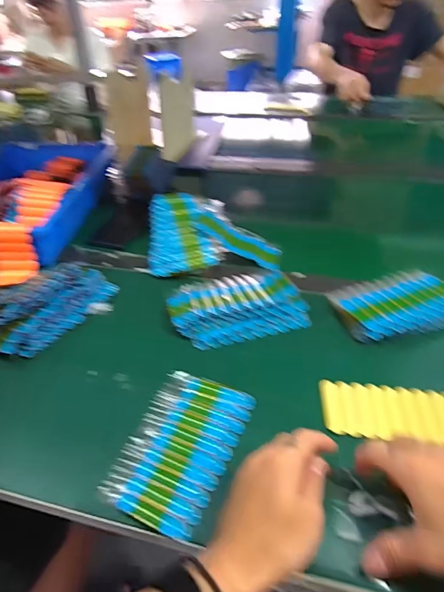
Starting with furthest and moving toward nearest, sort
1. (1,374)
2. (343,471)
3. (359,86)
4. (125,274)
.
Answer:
(359,86) > (125,274) > (1,374) > (343,471)

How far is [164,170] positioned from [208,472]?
27.89 inches

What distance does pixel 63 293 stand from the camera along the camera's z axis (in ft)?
1.77

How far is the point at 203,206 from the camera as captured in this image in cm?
69.3

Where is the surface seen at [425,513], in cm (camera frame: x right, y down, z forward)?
(14.3, 15.2, 29.8)

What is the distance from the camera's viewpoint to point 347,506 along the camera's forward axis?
0.35 meters

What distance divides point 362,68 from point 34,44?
1619 mm

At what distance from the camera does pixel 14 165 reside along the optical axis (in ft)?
2.89

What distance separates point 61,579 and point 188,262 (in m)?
0.53

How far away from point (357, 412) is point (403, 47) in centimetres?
188.0

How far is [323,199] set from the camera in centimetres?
208.5

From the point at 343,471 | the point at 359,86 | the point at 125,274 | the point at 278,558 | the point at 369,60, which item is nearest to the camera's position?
the point at 278,558

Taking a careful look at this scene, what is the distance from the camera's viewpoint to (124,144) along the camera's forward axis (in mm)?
1052

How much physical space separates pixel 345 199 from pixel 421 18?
0.81 meters

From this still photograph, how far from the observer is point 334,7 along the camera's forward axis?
1.63 meters

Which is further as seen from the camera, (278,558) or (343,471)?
(343,471)

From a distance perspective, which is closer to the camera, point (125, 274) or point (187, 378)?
point (187, 378)

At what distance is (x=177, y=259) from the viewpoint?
0.61m

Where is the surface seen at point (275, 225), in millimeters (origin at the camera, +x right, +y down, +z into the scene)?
(292, -392, 2173)

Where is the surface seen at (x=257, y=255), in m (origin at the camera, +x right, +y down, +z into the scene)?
(0.056, -0.066, 0.633)

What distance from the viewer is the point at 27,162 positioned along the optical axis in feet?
2.95

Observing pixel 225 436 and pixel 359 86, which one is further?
pixel 359 86

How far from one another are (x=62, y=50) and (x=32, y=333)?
2026mm
